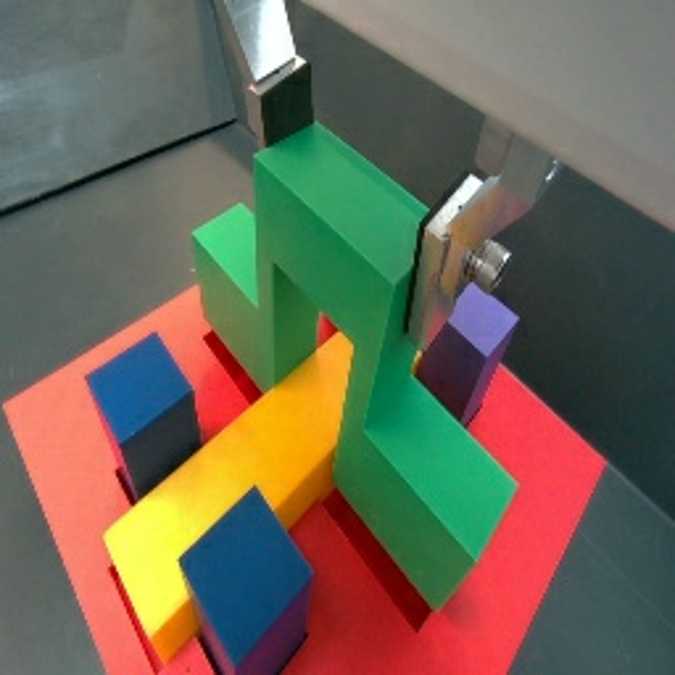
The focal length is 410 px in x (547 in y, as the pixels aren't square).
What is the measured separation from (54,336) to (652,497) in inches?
17.04

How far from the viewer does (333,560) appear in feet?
0.609

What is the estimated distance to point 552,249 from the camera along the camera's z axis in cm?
29.0

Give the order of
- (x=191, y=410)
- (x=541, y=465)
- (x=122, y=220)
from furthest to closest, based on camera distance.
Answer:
(x=122, y=220) → (x=541, y=465) → (x=191, y=410)

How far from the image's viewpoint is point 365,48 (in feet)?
1.177

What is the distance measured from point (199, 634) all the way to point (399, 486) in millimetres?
98

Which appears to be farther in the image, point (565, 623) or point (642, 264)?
point (642, 264)

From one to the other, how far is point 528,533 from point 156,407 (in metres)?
0.177

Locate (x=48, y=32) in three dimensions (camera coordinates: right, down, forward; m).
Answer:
(-0.269, -0.218, 0.390)

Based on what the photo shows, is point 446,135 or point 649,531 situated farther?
point 446,135

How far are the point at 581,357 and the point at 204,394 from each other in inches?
10.12

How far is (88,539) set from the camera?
17.9 centimetres

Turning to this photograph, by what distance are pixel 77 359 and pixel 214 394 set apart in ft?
0.258

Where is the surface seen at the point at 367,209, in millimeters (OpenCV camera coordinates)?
(11, -28, 122)

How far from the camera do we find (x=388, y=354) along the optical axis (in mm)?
128

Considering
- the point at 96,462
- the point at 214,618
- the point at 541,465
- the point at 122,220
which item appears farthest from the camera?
the point at 122,220

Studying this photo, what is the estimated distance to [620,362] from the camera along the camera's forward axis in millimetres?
275

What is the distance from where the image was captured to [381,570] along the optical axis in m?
0.230

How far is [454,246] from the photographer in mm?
100

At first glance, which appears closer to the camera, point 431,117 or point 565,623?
point 565,623

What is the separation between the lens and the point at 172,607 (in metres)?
0.144

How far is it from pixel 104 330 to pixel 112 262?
6.1 centimetres

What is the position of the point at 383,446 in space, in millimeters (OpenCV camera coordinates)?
(19, 29, 144)
